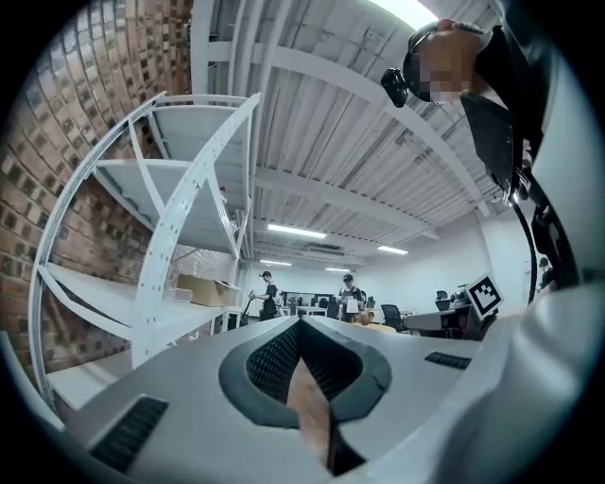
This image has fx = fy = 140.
i need the depth for pixel (314, 301)
Answer:
479 cm
Work out how far pixel (261, 166) is from the camera's viewpoint.
Answer:
207 cm
Now find how far pixel (314, 301) is from pixel (411, 206).
Answer:
410 cm
Looking at this photo, what's the depth of pixel (311, 185)?
Answer:
227 cm
